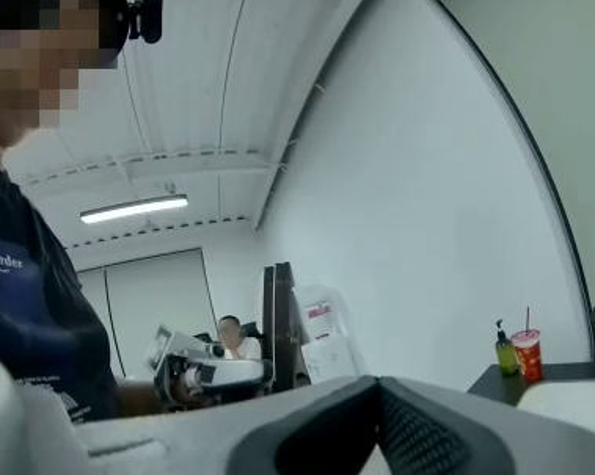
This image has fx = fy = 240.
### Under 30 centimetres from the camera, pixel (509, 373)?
no

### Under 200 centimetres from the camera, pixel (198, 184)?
no

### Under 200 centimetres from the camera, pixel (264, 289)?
no

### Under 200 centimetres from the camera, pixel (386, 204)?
yes

